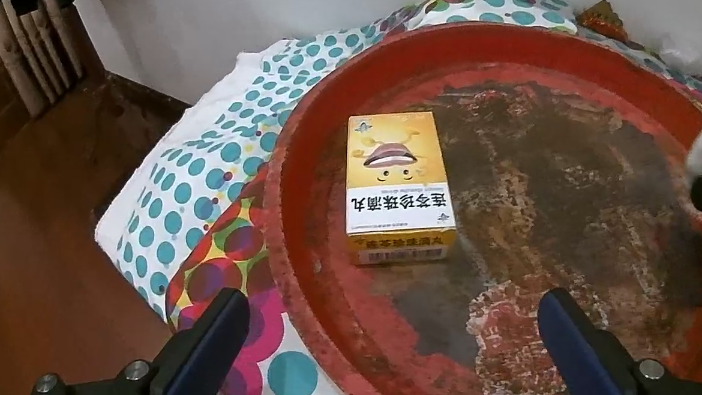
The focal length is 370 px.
the yellow box measured width (inches)	2.0
the yellow box camera depth (inches)	6.7
